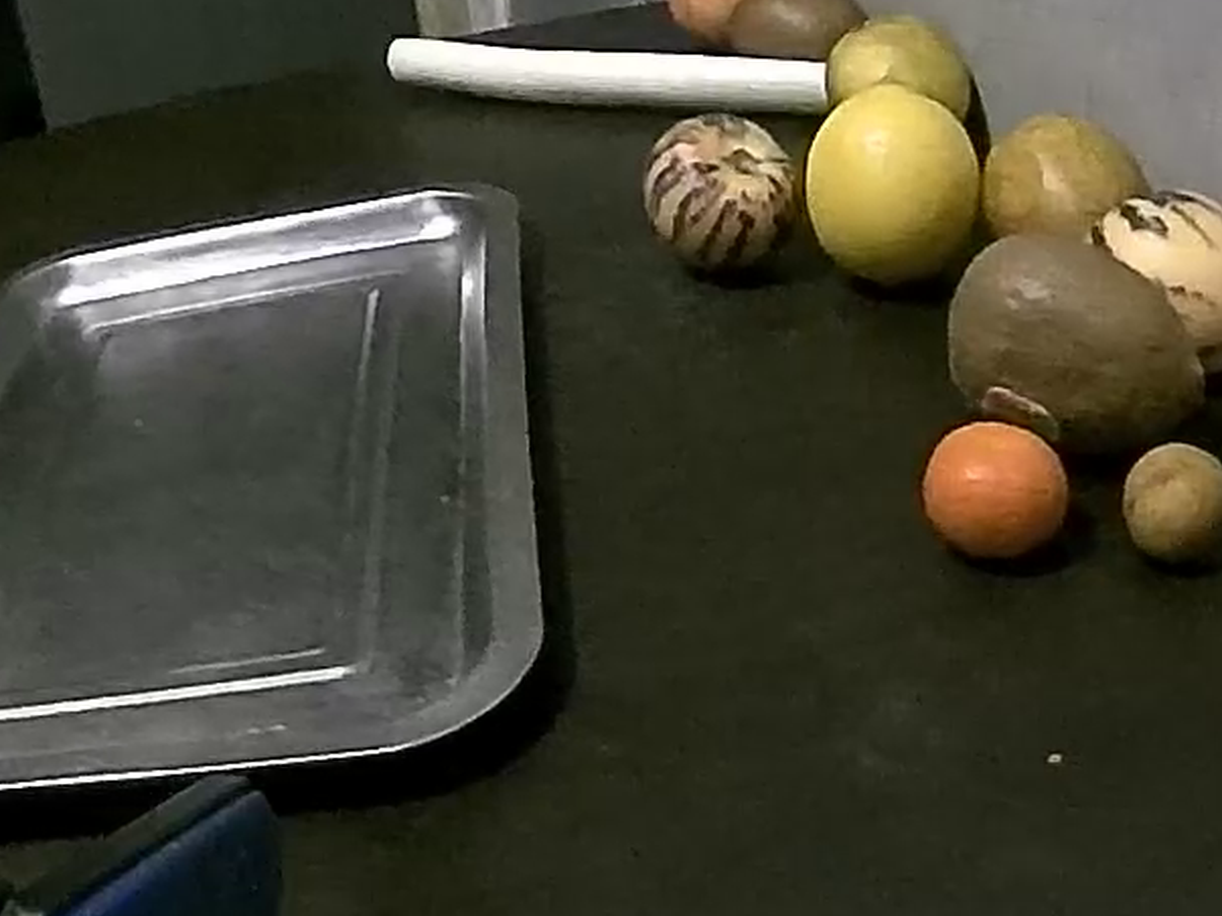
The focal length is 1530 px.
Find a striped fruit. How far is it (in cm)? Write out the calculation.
Position in the image: (718, 191)
Opposite edges: (719, 114), (719, 276)
Apparent span = 276 - 114 = 162 px
Actual span ~ 5.2 cm
Depth = focal length * actual span / apparent span = 1530 * 5.2 / 162 = 49.1 cm
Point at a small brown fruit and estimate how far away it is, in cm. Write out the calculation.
Position in the image: (1174, 501)
Opposite edges: (1179, 442), (1179, 570)
Apparent span = 570 - 442 = 128 px
Actual span ~ 2.9 cm
Depth = focal length * actual span / apparent span = 1530 * 2.9 / 128 = 34.7 cm
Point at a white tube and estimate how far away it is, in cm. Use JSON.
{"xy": [602, 75], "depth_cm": 63.4}
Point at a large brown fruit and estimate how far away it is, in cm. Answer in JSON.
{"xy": [1073, 343], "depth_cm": 36.5}
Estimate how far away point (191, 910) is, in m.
0.108
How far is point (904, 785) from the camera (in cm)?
29.9
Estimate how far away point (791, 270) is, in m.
0.501
